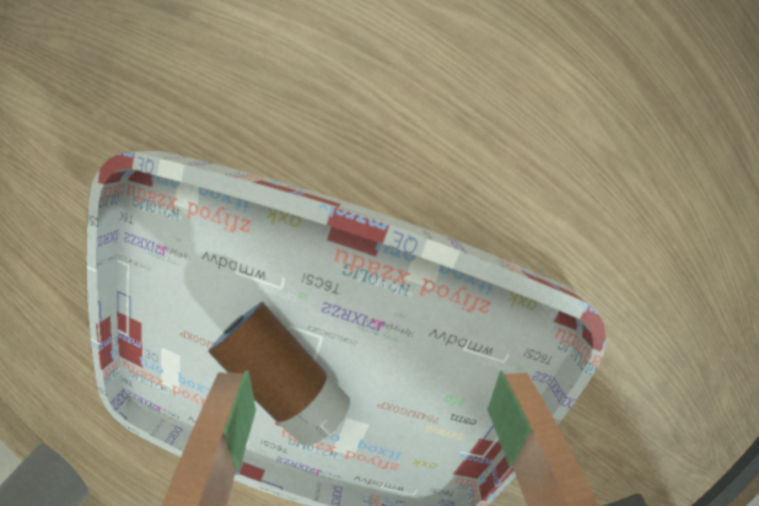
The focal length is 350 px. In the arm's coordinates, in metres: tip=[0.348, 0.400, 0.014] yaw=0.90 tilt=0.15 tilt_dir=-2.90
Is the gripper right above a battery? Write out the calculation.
Battery: at (281, 375)
Where the gripper would land: (381, 329)
Error right in the picture ≈ -0.039 m
Error up in the picture ≈ -0.009 m
Picture right, in the arm's axes = (cos(yaw), sin(yaw)) = (cos(0.90), sin(0.90)) = (0.622, 0.783)
Picture up, in the arm's axes = (-sin(yaw), cos(yaw)) = (-0.783, 0.622)
Move = error right · picture right + error up · picture up = -0.039 · (0.622, 0.783) + (-0.009) · (-0.783, 0.622) = (-0.017, -0.036) m
New position = tip + move = (0.348, 0.400) + (-0.017, -0.036) = (0.331, 0.364) m
Length of the move = √((-0.017)² + (-0.036)²) = 0.040 m
Lined up (within 0.02 m)? 0.040 ≥ 0.02, so no
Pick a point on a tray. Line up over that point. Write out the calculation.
Tray: at (346, 315)
Where the gripper would land: (381, 329)
Error right in the picture ≈ -0.016 m
Error up in the picture ≈ 0.006 m
Picture right, in the arm's axes = (cos(yaw), sin(yaw)) = (cos(0.90), sin(0.90)) = (0.622, 0.783)
Picture up, in the arm's axes = (-sin(yaw), cos(yaw)) = (-0.783, 0.622)
Move = error right · picture right + error up · picture up = -0.016 · (0.622, 0.783) + 0.006 · (-0.783, 0.622) = (-0.015, -0.009) m
New position = tip + move = (0.348, 0.400) + (-0.015, -0.009) = (0.333, 0.391) m
Length of the move = √((-0.015)² + (-0.009)²) = 0.017 m
Already lined up (within 0.02 m)? 0.017 < 0.02, so yes
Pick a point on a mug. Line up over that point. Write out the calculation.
Mug: at (39, 498)
Where the gripper would land: (381, 329)
Error right in the picture ≈ -0.328 m
Error up in the picture ≈ -0.212 m
Picture right, in the arm's axes = (cos(yaw), sin(yaw)) = (cos(0.90), sin(0.90)) = (0.622, 0.783)
Picture up, in the arm's axes = (-sin(yaw), cos(yaw)) = (-0.783, 0.622)
Move = error right · picture right + error up · picture up = -0.328 · (0.622, 0.783) + (-0.212) · (-0.783, 0.622) = (-0.038, -0.389) m
New position = tip + move = (0.348, 0.400) + (-0.038, -0.389) = (0.310, 0.011) m
Length of the move = √((-0.038)² + (-0.389)²) = 0.391 m
Already lined up (within 0.02 m)? 0.391 ≥ 0.02, so no
